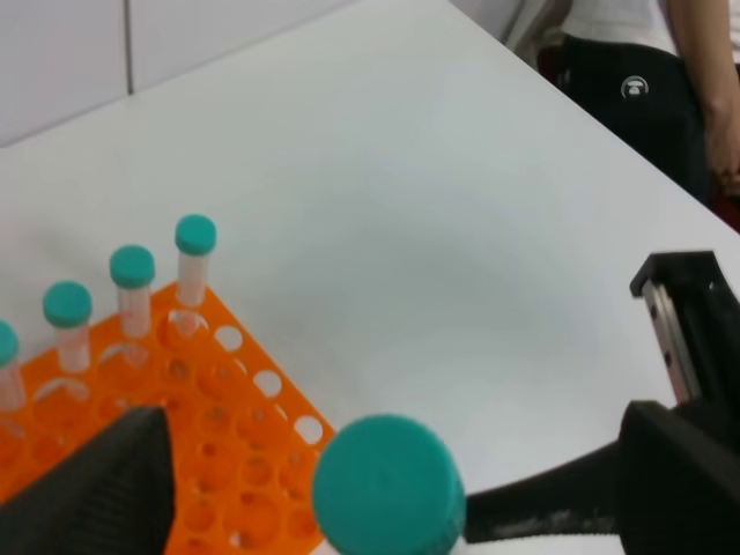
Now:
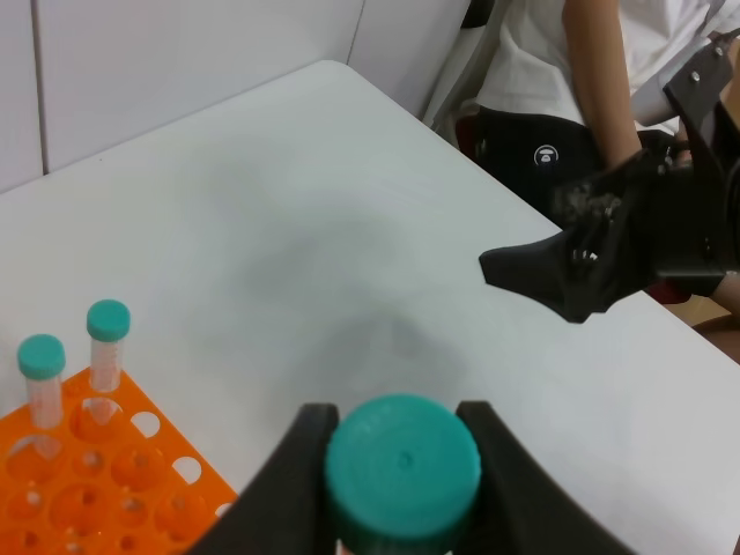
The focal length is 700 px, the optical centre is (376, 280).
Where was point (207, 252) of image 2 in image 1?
[285, 176]
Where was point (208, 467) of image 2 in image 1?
[288, 382]
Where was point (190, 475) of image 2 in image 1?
[270, 389]
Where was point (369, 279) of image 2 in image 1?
[446, 208]
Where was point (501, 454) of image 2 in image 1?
on the gripper
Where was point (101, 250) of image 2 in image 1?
[183, 170]
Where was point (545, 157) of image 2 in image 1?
[633, 89]
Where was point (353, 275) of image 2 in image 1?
[429, 204]
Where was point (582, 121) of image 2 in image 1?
[675, 52]
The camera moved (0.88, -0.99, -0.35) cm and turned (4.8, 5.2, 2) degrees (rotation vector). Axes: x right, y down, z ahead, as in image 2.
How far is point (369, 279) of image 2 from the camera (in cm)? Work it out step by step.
Match in image 1: (446, 208)
Lens distortion: small
Corrected for the turn = (446, 208) rotated by (-4.8, -5.2, -2) degrees = (381, 266)
Parallax in y = 266 - 279 = -13 px
Pixels from centre = 266 - 280 = -14 px
Depth = (focal length * move down - pixels from centre * move ahead) / parallax = (700 * (-0.99) - (-14) * (-0.35)) / (-13) = (-693 - 4.9) / (-13) = -697.9 / (-13) = 53.7 cm
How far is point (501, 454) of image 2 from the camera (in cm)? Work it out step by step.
Match in image 1: it moves with the camera, so can't triangulate
Estimated depth ≈ 10.0 cm
